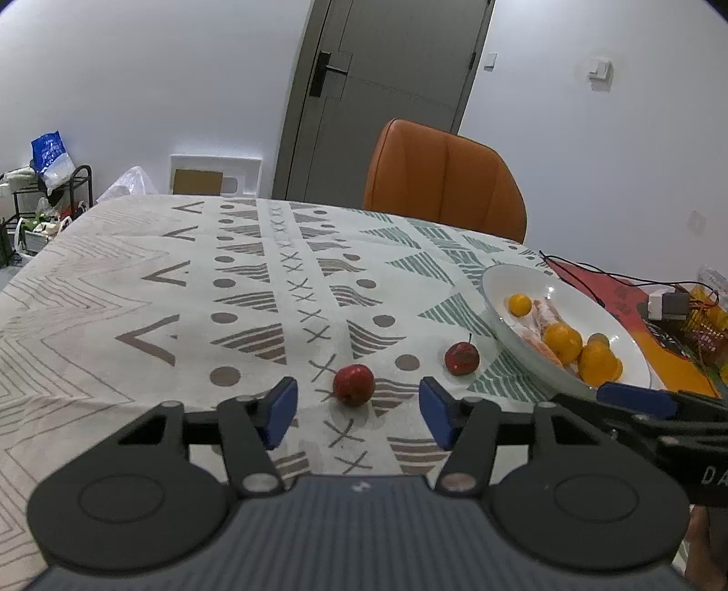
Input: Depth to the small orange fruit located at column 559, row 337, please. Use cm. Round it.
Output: about 26 cm
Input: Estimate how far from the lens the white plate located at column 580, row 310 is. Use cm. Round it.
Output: about 34 cm
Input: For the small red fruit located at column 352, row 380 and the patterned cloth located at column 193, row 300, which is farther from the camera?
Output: the patterned cloth
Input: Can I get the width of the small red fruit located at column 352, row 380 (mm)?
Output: about 24 mm
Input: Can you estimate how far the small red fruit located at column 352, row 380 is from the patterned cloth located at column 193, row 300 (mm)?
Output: about 133 mm
